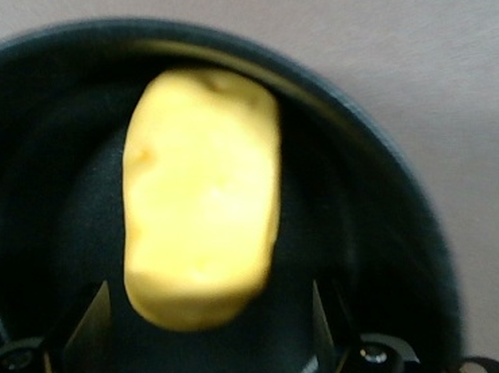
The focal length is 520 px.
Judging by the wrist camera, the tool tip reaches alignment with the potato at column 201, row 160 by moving up.
